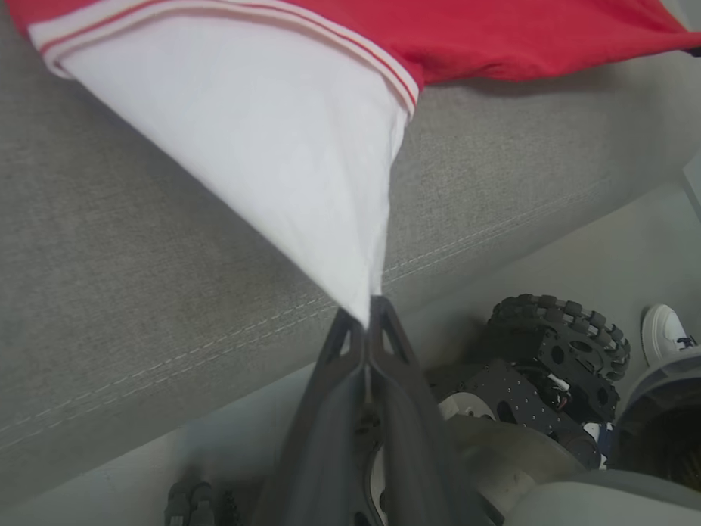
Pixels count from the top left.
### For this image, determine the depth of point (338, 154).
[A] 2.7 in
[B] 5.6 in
B

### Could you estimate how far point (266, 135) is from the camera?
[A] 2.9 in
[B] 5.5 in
B

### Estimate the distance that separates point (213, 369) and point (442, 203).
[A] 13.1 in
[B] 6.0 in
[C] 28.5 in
B

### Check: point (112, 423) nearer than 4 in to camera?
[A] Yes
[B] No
B

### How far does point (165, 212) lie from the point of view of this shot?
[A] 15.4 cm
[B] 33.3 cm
A

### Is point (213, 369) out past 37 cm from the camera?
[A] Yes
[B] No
B

